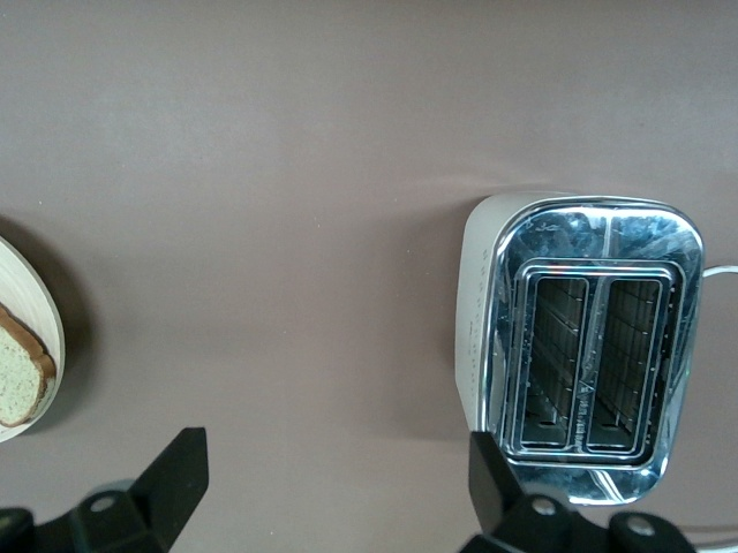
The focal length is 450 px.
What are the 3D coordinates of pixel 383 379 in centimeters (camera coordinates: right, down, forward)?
(1.4, 12.2, 53.8)

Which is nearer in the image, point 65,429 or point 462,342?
point 462,342

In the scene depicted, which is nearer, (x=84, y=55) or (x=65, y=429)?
(x=84, y=55)

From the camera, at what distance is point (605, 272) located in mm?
315

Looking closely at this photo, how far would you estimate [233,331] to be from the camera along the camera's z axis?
21.06 inches

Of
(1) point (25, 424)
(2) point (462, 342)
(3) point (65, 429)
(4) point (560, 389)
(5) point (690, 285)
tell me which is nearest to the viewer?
(5) point (690, 285)

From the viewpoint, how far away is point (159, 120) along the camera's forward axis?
486 millimetres

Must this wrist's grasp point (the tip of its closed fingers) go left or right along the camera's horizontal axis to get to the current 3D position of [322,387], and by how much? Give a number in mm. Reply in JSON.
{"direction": "left", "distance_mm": 50}

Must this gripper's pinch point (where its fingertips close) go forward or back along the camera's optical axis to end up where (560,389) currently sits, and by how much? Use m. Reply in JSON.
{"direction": "forward", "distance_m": 0.198}

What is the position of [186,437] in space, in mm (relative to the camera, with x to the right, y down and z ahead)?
(-59, 50, 140)

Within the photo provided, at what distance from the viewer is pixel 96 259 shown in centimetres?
52.5

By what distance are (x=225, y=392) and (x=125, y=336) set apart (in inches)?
5.52

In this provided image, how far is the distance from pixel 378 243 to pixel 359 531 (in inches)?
15.15

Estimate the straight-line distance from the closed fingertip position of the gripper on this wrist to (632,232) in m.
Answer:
0.26

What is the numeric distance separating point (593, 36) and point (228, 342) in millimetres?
519

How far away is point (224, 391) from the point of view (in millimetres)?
553

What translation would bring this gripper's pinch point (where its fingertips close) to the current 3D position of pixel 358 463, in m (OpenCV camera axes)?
(-0.007, 0.176, 0.401)

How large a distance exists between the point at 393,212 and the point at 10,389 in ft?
1.62

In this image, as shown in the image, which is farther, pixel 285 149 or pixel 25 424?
pixel 25 424

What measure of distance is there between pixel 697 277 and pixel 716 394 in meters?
0.30

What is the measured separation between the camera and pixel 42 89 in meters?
0.48

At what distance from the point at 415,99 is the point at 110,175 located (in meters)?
0.35

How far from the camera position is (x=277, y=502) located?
0.58 metres

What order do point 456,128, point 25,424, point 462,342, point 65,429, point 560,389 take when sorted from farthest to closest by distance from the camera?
point 65,429 > point 25,424 > point 456,128 > point 462,342 > point 560,389

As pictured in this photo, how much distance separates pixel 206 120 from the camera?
0.48 meters

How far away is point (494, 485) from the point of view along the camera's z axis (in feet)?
0.38

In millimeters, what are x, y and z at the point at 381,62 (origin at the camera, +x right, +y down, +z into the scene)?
(9, -224, 461)
